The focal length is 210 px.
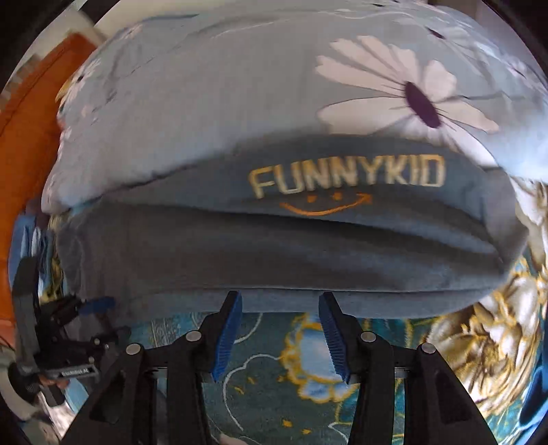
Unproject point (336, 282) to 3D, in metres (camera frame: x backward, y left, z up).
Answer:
(-0.152, -0.044, -0.031)

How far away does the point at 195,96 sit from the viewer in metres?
0.18

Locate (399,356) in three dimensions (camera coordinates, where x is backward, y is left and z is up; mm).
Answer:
(-69, -52, -49)

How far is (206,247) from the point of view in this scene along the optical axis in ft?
0.59

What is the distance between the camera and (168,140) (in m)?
0.19

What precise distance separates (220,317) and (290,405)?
0.361 ft

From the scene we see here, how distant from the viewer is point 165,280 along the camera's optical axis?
7.13 inches

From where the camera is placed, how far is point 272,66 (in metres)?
0.17

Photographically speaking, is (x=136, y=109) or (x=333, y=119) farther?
(x=136, y=109)

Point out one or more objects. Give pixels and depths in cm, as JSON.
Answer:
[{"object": "trousers", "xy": [274, 253], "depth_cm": 16.6}, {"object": "pale blue daisy-print quilt", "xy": [239, 92], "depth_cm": 16.5}]

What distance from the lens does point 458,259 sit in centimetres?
12.9

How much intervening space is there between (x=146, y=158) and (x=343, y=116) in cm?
22.1

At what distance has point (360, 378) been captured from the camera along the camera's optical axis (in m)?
0.06

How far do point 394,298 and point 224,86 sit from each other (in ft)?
0.84

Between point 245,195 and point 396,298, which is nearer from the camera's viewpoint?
point 396,298

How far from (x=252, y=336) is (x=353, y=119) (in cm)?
19.5

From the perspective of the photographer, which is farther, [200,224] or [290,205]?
[200,224]

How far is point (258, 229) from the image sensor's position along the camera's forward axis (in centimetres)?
17.3
